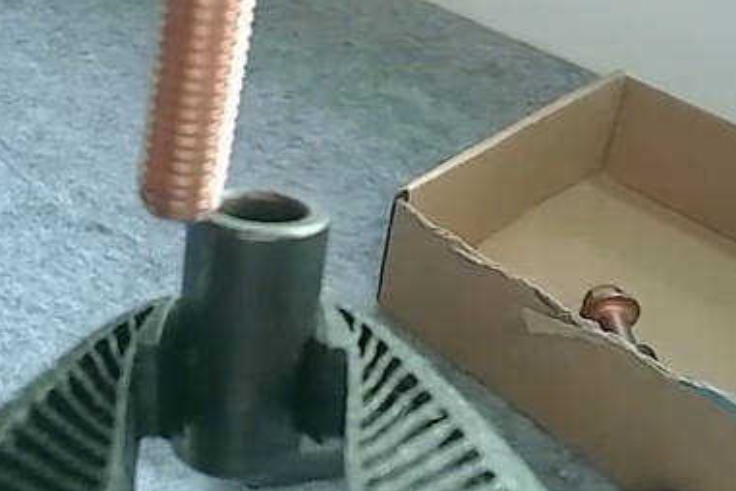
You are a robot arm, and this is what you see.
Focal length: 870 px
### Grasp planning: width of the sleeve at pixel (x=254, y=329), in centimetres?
2.1 centimeters

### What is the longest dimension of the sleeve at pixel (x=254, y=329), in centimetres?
3.8 centimeters

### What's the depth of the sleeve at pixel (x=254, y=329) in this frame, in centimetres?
10.8 centimeters

